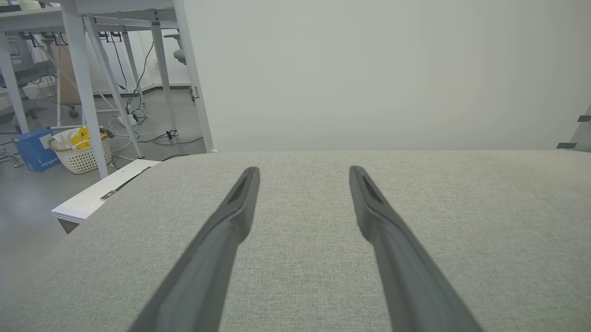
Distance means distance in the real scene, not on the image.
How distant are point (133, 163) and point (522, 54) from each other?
134.3 centimetres

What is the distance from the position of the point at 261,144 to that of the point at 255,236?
20.31 inches

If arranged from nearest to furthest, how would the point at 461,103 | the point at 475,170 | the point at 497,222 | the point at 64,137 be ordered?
1. the point at 497,222
2. the point at 475,170
3. the point at 461,103
4. the point at 64,137

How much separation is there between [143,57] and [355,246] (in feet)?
10.39

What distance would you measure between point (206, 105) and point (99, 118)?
206.4 centimetres

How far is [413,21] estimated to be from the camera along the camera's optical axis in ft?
1.84

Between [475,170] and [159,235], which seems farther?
[475,170]

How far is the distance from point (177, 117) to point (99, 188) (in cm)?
137.7

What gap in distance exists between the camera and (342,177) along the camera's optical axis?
382 mm

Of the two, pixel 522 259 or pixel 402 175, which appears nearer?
pixel 522 259

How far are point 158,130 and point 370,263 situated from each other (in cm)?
188.5

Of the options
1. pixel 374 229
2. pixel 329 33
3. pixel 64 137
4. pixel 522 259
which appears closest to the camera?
pixel 374 229

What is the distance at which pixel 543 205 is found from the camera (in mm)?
305

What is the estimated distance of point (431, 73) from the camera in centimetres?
61.6

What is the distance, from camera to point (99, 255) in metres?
0.27

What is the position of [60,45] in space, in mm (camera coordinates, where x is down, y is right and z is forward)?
(-976, -2052, 1840)

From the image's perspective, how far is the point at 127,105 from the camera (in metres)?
2.04

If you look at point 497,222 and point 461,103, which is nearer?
point 497,222

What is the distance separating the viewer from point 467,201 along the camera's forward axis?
31.7 cm

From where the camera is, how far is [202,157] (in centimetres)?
50.1

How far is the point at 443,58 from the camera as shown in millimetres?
596

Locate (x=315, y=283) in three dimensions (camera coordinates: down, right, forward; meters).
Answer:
(0.128, 0.020, 0.225)

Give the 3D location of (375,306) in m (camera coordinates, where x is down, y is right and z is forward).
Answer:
(0.139, 0.074, 0.204)
